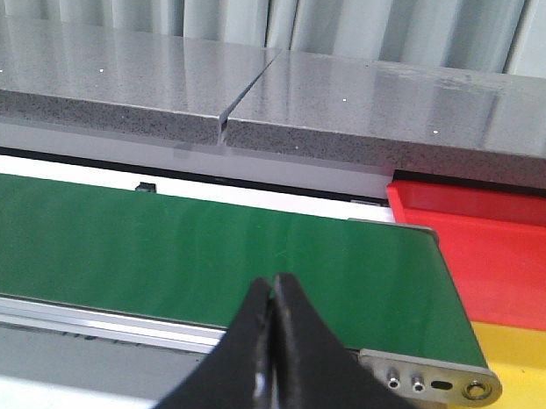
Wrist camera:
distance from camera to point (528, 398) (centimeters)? about 31.8 centimetres
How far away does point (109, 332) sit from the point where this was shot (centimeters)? about 26.5 centimetres
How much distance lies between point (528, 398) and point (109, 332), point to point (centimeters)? about 29.5 centimetres
